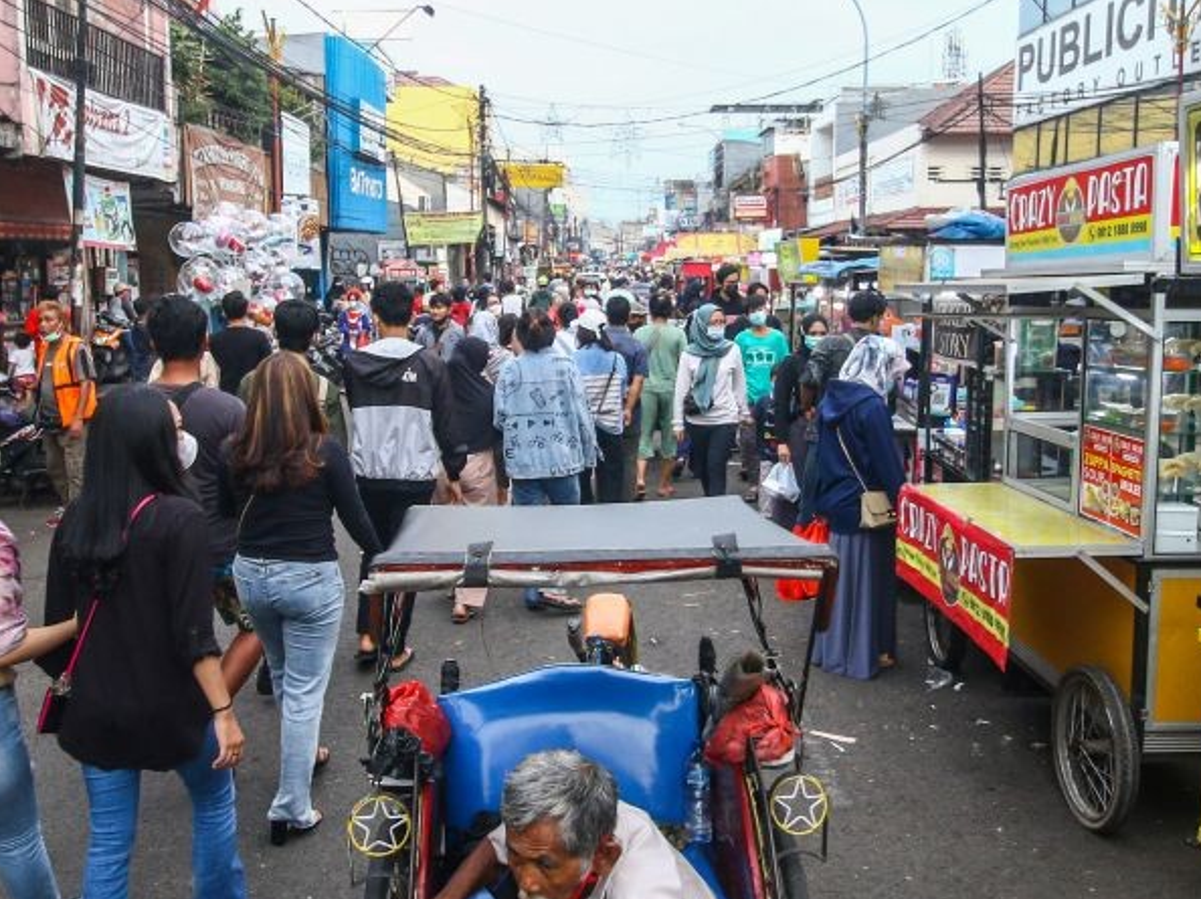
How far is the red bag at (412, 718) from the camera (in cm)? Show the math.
Opposite edges: (386, 694), (450, 735)
Real span ≈ 18.6 cm
Apparent span = √((450 - 386)² + (735 - 694)²) = 76 px
Focal length ≈ 1430 px
Distance from the camera = focal length · real span / apparent span = 1430 · 18.6 / 76 = 350.0 cm
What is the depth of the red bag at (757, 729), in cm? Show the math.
Opposite edges: (707, 741), (798, 741)
Real span ≈ 21.6 cm
Apparent span = 798 - 707 = 91 px
Distance from the camera = focal length · real span / apparent span = 1430 · 21.6 / 91 = 339.4 cm
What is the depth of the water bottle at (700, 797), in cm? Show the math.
Opposite edges: (698, 759), (698, 845)
Real span ≈ 22.1 cm
Apparent span = 845 - 759 = 86 px
Distance from the camera = focal length · real span / apparent span = 1430 · 22.1 / 86 = 367.5 cm
